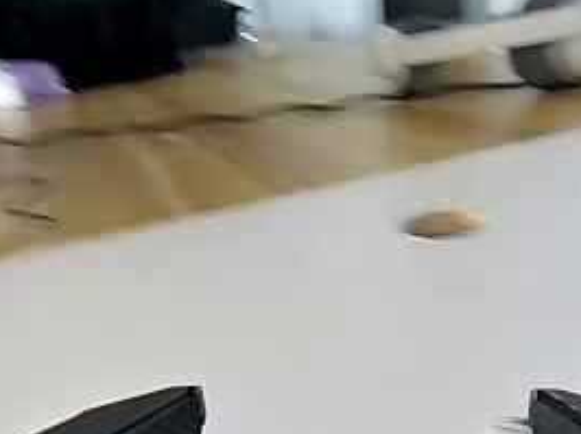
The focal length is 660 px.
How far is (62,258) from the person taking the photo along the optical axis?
0.409m

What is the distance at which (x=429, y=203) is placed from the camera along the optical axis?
414mm

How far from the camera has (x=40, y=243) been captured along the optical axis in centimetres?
45.3

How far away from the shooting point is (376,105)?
0.796 m

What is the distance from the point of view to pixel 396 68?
32.07 inches

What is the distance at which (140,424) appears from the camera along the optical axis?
0.081m

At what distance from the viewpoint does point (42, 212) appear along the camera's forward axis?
0.527 metres
